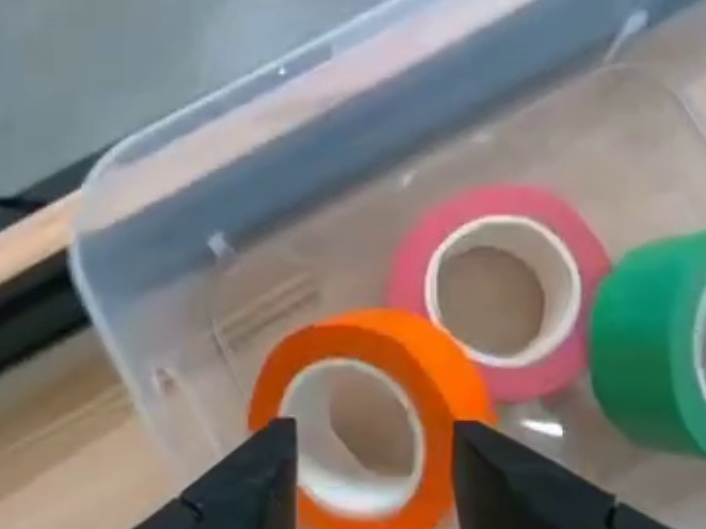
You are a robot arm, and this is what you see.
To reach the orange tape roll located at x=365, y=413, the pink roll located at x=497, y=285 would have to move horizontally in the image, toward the left.
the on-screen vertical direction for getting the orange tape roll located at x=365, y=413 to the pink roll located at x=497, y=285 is up
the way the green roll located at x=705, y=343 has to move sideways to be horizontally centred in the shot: left.
